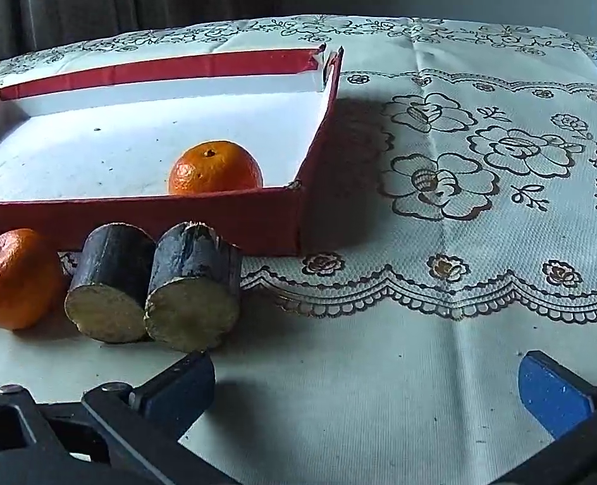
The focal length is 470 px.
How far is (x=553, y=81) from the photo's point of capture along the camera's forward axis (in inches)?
14.18

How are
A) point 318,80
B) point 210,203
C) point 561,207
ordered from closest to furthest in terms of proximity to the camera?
point 210,203, point 561,207, point 318,80

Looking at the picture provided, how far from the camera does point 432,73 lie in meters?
0.371

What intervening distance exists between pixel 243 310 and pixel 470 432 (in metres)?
0.094

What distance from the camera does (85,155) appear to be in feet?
0.969

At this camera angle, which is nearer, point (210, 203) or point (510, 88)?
point (210, 203)

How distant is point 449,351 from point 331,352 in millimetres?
41

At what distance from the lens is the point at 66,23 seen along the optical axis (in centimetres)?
74.4

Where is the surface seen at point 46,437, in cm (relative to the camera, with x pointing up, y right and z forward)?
(-3.4, -4.6, 7.1)

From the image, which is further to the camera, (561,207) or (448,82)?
(448,82)

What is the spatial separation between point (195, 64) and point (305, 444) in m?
0.295

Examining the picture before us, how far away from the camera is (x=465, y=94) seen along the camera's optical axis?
33.5 cm

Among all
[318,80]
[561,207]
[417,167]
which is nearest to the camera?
[561,207]

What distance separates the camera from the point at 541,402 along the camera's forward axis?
0.106 m

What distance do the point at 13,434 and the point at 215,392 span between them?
0.267 feet

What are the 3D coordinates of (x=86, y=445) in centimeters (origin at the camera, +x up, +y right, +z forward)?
(-4.1, -4.5, 8.5)

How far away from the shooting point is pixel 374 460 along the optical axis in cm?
12.7

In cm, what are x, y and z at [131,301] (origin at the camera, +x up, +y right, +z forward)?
(-2.1, -5.9, 15.9)

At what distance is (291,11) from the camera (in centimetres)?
120.8

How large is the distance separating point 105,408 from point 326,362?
90 millimetres

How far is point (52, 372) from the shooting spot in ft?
0.532

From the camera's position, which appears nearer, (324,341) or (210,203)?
(324,341)

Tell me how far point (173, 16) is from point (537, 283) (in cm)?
100.9
